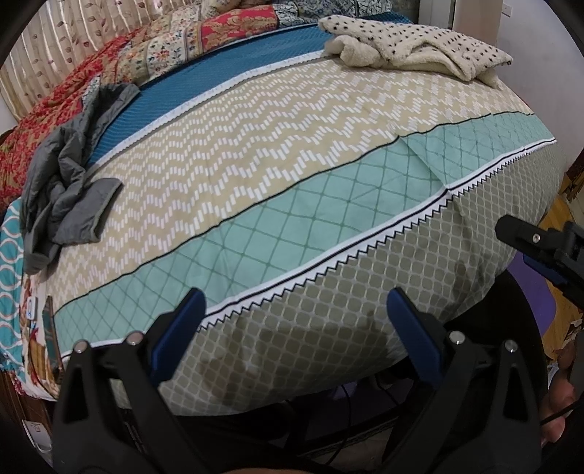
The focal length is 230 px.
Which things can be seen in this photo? A bed with a patterned cover, a grey cloth, a spotted cloth, a phone-like dark object, patterned fabrics, black gripper fingers and part of a person's hand are in view.
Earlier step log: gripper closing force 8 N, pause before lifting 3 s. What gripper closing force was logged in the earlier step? The logged gripper closing force was 8 N.
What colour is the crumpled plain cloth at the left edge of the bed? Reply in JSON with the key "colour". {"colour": "grey"}
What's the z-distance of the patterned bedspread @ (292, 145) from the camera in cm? ~24.8 cm
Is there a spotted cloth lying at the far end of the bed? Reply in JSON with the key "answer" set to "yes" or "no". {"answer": "yes"}
